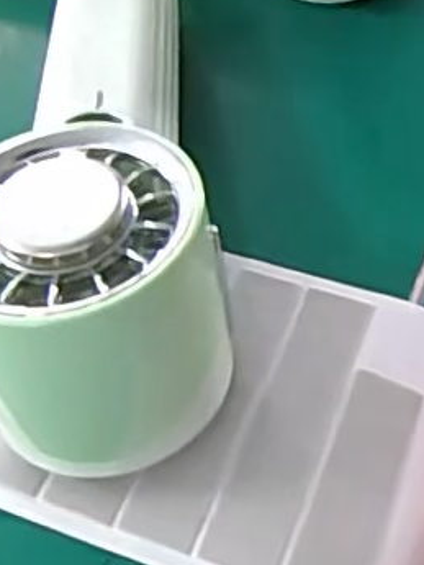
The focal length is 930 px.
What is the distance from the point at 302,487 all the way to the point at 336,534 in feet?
0.045

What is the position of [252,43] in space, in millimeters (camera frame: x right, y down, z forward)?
(15, -87, 330)

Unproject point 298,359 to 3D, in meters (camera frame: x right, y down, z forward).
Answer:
(0.024, 0.021, 0.254)

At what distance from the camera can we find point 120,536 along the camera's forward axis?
0.235m

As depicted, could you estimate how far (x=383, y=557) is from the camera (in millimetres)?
229

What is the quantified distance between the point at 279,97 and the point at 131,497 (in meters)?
0.146

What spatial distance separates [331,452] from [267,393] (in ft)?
0.078

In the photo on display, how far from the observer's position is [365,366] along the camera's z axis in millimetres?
249

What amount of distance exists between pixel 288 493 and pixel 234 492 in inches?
0.53

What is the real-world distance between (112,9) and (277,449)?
15.8 cm

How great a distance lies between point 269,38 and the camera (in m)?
0.331

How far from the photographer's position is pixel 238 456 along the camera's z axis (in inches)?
9.42

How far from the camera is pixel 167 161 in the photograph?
0.717 ft

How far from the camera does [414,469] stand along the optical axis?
238mm

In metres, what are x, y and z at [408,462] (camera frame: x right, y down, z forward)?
(0.050, 0.046, 0.238)

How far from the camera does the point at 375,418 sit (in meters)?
0.242

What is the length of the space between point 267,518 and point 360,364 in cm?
4.8

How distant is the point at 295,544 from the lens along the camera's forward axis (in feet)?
0.742
